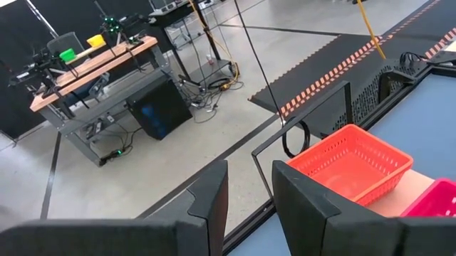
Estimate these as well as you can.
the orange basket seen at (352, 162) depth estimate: 389 millimetres
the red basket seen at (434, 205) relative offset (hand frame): Right by 249 millimetres / down by 133 millimetres / forward by 144 millimetres
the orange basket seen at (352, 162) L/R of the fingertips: Right
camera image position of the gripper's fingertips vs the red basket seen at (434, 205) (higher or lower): Higher
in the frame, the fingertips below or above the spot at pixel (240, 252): Above
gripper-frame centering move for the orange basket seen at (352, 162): Right by 197 millimetres / down by 129 millimetres
